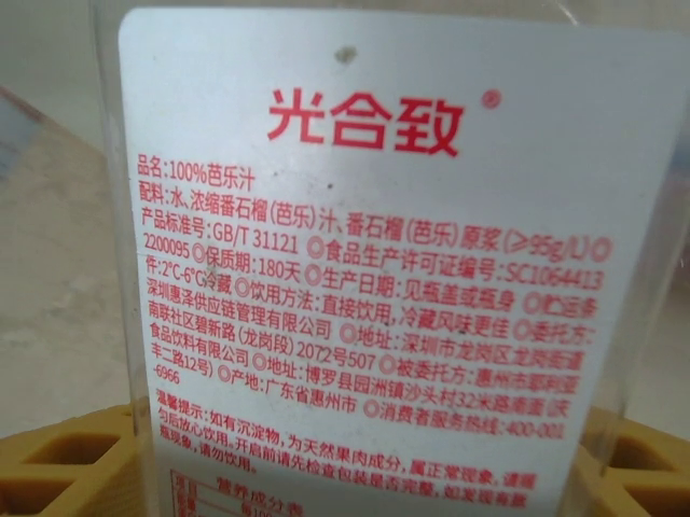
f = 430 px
What is the depth value of the point at (284, 69)? Give it in centimeters. Number only.
4.3
In this picture, how far from the camera is the point at (678, 299)? Give it in centimeters. Number only.
25.8
closest to cam between the point at (94, 96) and the point at (281, 212)?
point at (281, 212)
The point at (72, 166) — depth? Give it in centimeters. Number only.
51.9
What's the distance to the point at (126, 107) from the camera position? Give it in centimeters. Number only.
4.9
distance camera the point at (377, 321)
Give it in centimeters. Number only.
4.7
If you stretched a string from the point at (678, 299) straight to the point at (94, 96), how long would it be? Give it in centimeters. Number only.
35.8
